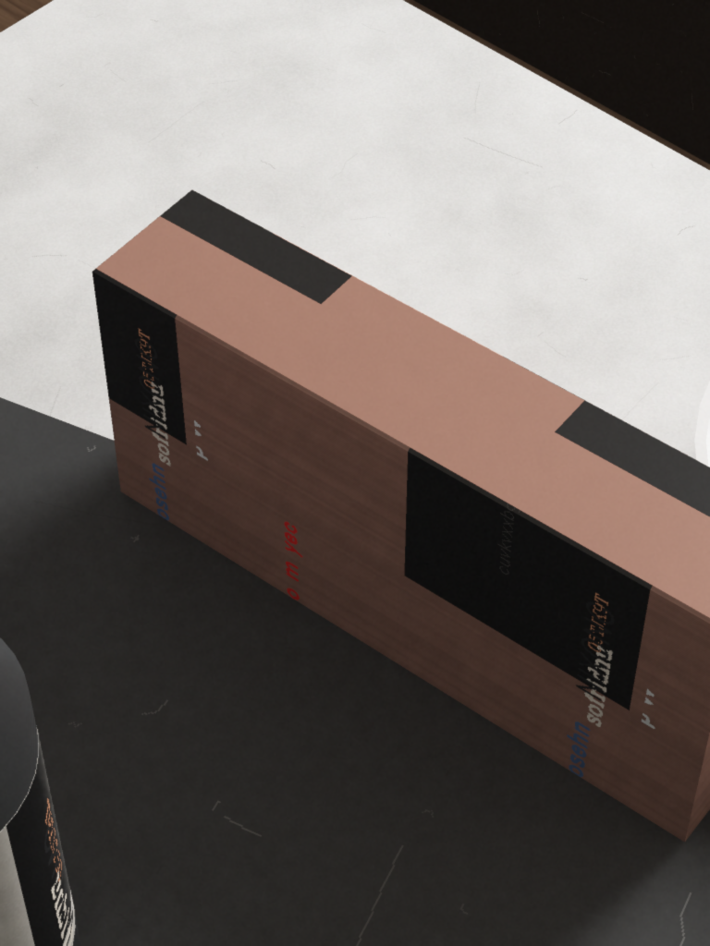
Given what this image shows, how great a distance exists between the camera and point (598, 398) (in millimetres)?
619

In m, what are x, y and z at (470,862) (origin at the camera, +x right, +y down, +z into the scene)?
(0.028, 0.096, 0.518)

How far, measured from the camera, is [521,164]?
686mm

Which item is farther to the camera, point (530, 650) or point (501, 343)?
point (501, 343)

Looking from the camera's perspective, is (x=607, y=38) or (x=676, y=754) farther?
(x=607, y=38)

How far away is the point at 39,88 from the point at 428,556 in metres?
0.28

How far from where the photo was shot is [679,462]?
1.597ft

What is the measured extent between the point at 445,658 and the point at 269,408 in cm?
8.0

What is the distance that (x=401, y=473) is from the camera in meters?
0.50

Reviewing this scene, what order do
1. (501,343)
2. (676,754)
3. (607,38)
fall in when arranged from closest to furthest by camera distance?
(676,754) < (501,343) < (607,38)

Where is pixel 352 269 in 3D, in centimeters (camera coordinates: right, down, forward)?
(-0.1, -6.3, 65.5)

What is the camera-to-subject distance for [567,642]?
0.50 m

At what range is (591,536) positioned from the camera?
0.47 meters

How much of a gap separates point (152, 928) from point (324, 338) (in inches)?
5.83

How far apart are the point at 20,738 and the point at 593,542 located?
136mm

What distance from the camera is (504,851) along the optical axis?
52.0cm

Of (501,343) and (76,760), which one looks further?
(501,343)

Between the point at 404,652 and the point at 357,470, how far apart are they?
6.4 cm

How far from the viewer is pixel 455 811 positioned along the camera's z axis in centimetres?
52.7

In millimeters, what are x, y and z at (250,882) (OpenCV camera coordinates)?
(-25, 100, 514)

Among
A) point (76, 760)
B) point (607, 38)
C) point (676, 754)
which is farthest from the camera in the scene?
point (607, 38)

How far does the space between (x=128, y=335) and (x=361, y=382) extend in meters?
0.07

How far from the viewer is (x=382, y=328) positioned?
20.28 inches
